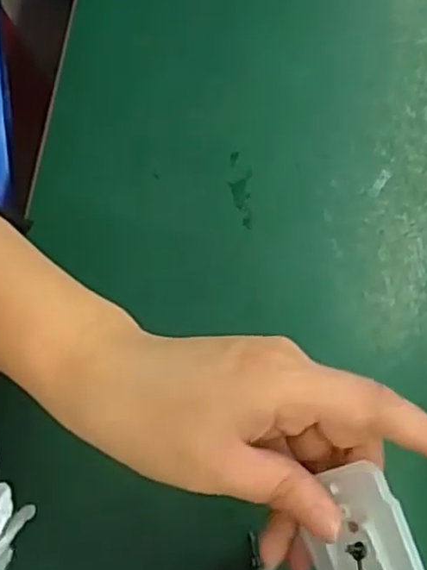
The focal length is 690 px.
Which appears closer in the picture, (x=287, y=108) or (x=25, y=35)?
(x=287, y=108)

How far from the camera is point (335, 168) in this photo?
0.397m

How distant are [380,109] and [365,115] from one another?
0.010m

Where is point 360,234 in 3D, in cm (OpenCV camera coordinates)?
(8.4, -2.9, 38.3)

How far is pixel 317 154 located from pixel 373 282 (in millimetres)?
83

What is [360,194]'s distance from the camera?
15.24 inches

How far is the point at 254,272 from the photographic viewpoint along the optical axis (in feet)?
1.260

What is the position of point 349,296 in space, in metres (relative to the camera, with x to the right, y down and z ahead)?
(0.076, 0.006, 0.375)

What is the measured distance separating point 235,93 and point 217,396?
0.782 feet

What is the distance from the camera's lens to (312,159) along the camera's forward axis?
1.310 ft

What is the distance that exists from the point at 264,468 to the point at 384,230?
0.183 metres

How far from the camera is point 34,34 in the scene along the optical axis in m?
0.974

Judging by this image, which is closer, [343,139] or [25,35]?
[343,139]

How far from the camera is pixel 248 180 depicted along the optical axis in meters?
0.390

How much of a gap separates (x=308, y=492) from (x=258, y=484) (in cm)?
1.9

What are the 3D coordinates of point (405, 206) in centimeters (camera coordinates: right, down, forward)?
(11.1, -4.5, 38.5)

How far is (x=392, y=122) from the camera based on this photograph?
15.91 inches

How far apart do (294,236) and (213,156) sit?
67 mm

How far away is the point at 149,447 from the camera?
24.5 cm

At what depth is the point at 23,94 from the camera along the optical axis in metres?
0.991

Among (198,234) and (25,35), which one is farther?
(25,35)
